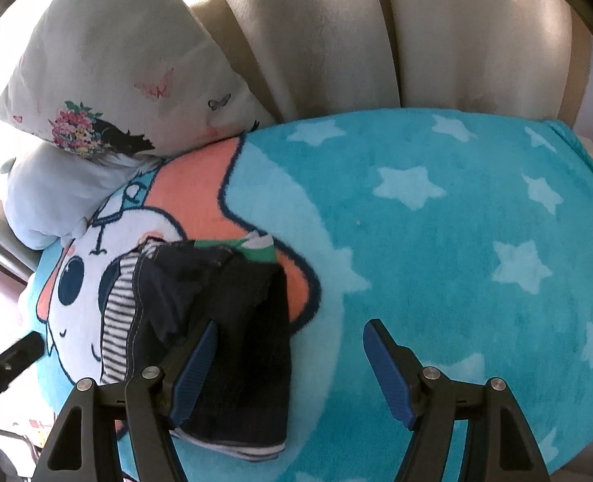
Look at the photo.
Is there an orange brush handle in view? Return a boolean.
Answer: false
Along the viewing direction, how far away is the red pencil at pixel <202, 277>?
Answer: The camera can't see the red pencil from here.
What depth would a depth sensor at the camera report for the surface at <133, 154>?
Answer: 0.289 metres.
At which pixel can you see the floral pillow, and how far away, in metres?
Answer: <111, 85>, 0.157 metres
